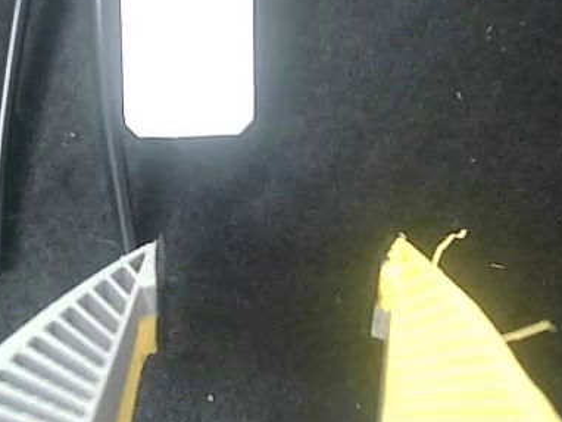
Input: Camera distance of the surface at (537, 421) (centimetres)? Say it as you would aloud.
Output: Nine centimetres
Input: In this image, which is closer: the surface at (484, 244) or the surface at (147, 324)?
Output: The surface at (147, 324)
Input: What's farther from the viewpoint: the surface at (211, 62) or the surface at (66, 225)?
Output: The surface at (66, 225)
